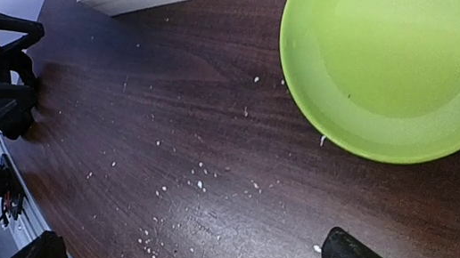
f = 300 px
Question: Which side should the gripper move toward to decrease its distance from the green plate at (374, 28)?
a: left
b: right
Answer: b

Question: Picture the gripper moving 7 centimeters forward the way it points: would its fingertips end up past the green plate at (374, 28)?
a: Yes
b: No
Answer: b

